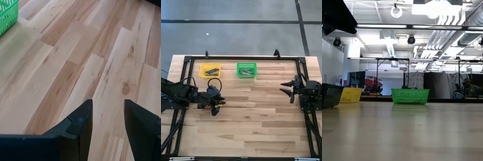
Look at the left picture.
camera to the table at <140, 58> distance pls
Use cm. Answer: Approx. 37.8 centimetres.
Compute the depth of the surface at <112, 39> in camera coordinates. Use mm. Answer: Approx. 398 millimetres.
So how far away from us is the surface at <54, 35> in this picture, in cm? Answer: Approx. 37.4 centimetres.
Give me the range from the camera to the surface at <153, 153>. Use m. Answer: Approx. 0.059 metres.
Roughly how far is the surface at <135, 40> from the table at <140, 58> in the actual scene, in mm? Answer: Approx. 66 millimetres.
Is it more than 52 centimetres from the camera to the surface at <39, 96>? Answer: No.
